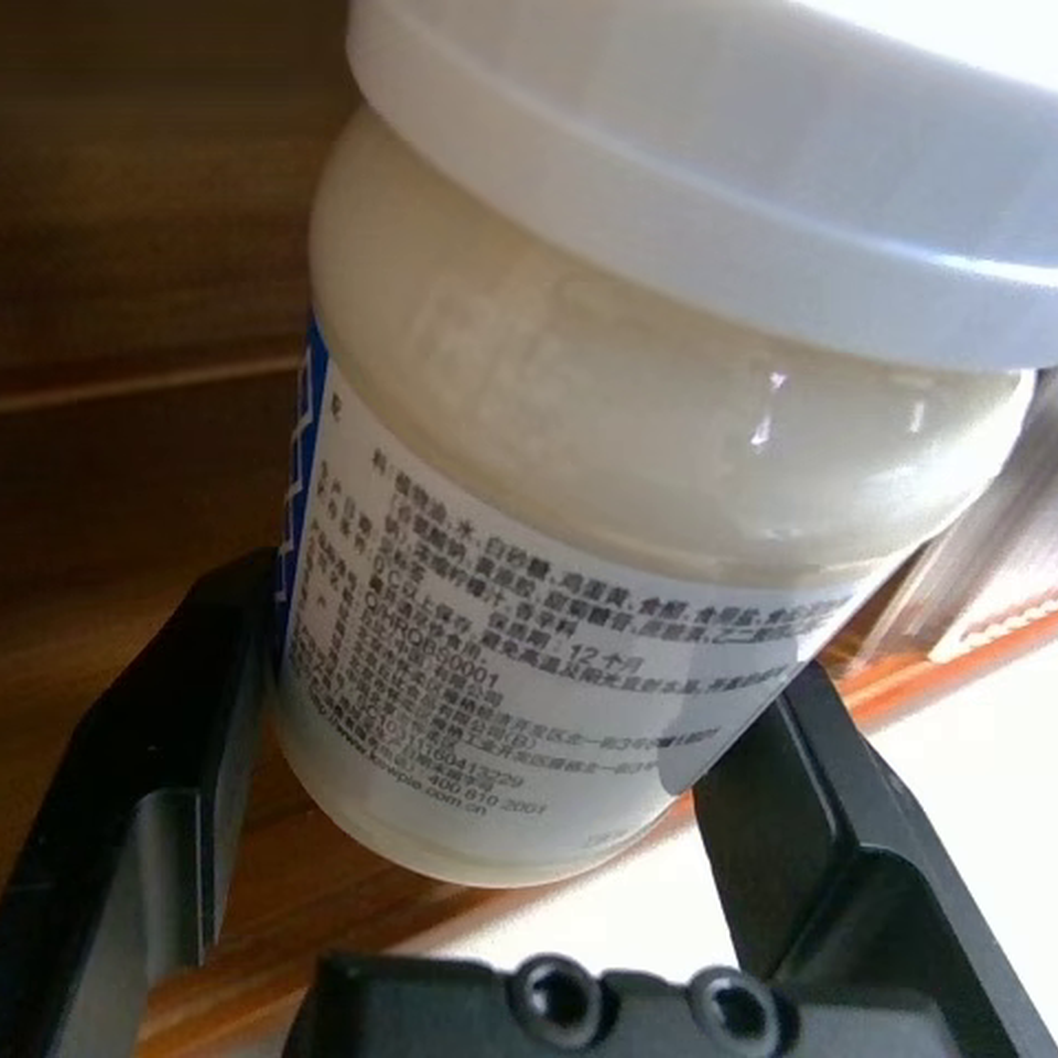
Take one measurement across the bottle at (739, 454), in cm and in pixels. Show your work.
Physical size ≈ 5.0 cm
Endpoints: (300, 413), (989, 478)
Apparent size = √((989 - 300)² + (478 - 413)²) = 692 px
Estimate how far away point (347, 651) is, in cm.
7.1
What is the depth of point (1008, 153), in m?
0.048
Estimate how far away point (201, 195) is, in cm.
10.4
